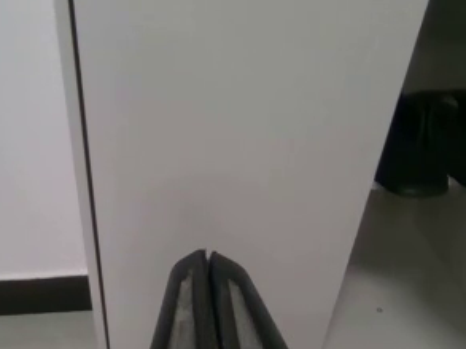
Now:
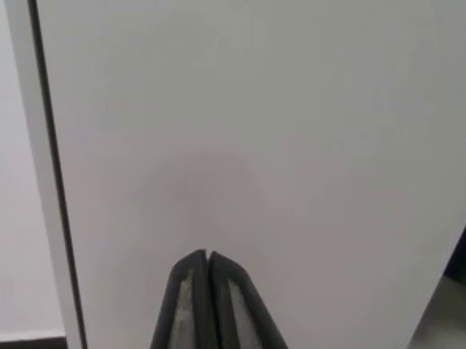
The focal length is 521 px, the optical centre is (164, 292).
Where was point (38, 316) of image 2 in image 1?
[61, 256]
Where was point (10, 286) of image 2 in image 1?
[29, 226]
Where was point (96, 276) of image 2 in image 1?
[113, 161]
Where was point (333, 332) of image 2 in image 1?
[294, 222]
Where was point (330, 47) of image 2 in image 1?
out of view
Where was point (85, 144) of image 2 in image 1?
[109, 51]
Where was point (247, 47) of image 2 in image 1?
out of view
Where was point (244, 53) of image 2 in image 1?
out of view
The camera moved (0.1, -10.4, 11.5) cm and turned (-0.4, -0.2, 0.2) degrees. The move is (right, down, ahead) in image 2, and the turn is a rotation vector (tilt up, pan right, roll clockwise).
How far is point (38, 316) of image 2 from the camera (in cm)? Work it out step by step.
Same point in image 1: (61, 256)
Lens distortion: small
With the camera's turn undone = (61, 256) rotated by (0.4, 0.2, -0.2) degrees = (63, 253)
Disparity in y = 253 - 316 = -63 px
Pixels from centre = 253 - 292 = -39 px
Depth = (focal length * move down - pixels from centre * move ahead) / disparity = (521 * (-10.4) - (-39) * 11.5) / (-63) = (-5418.4 - (-448.5)) / (-63) = -4969.9 / (-63) = 78.9 cm
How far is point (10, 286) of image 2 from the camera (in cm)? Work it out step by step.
Same point in image 1: (29, 226)
Lens distortion: small
With the camera's turn undone = (29, 226) rotated by (0.4, 0.2, -0.2) degrees = (31, 223)
Disparity in y = 223 - 286 = -63 px
Pixels from centre = 223 - 292 = -69 px
Depth = (focal length * move down - pixels from centre * move ahead) / disparity = (521 * (-10.4) - (-69) * 11.5) / (-63) = (-5418.4 - (-793.5)) / (-63) = -4624.9 / (-63) = 73.4 cm
